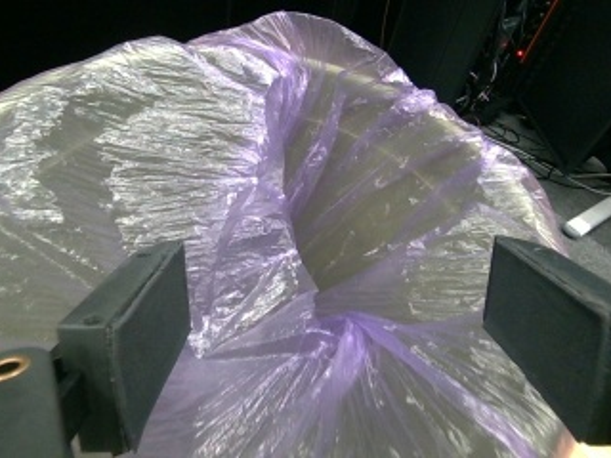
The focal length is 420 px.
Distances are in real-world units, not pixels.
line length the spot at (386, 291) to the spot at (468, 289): 3.3 centimeters
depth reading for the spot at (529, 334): 8.3 centimeters
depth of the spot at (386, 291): 17.7 centimeters
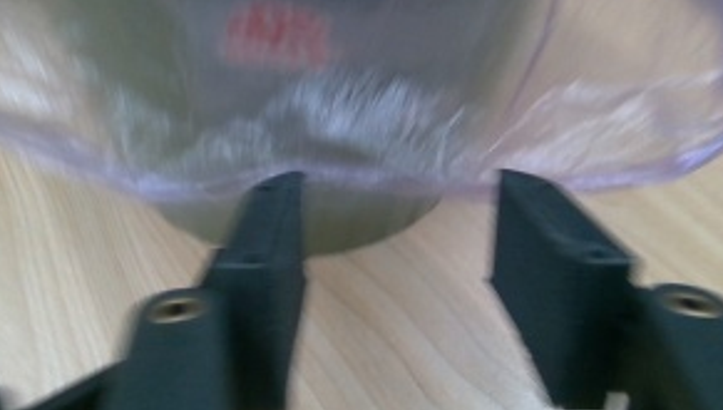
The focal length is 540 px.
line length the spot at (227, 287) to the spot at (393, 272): 14.1 centimeters
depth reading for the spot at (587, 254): 7.5 centimeters
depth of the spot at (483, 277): 21.4 centimeters
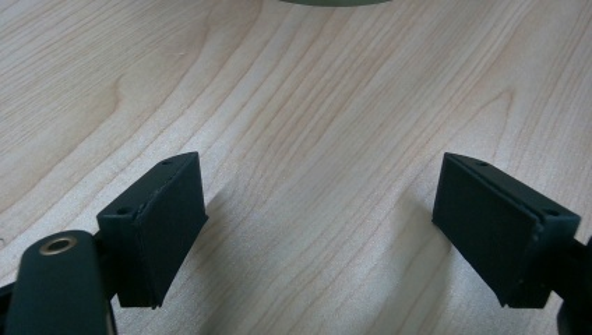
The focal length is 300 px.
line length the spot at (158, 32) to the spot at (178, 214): 10.5 centimeters
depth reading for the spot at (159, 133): 11.7 centimeters
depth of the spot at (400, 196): 10.5 centimeters
